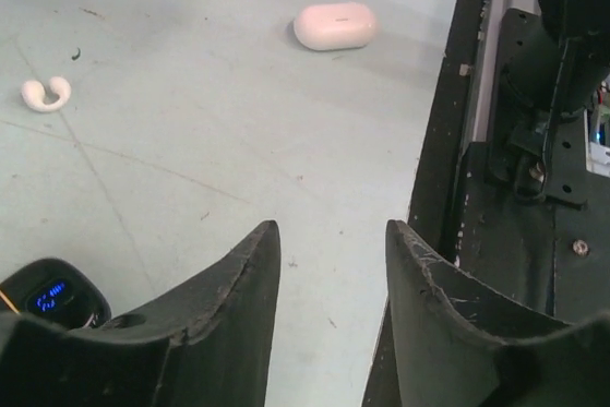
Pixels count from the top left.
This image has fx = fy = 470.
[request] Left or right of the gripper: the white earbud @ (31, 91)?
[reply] Left
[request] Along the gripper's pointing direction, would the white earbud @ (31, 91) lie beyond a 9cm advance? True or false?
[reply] True
